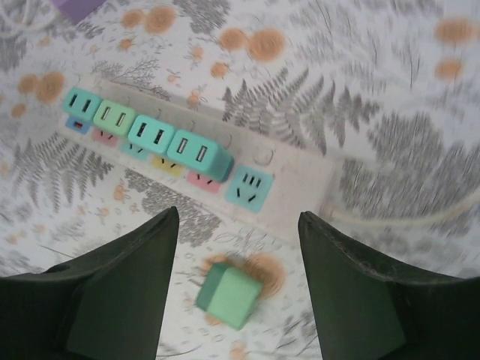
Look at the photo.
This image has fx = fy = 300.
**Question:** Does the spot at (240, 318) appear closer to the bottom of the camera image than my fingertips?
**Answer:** yep

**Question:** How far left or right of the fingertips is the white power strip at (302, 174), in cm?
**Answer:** right by 5.2 cm

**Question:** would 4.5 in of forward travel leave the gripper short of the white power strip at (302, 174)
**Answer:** nope

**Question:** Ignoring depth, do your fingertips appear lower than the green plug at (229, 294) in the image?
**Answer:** nope

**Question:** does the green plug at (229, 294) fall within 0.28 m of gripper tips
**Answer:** yep

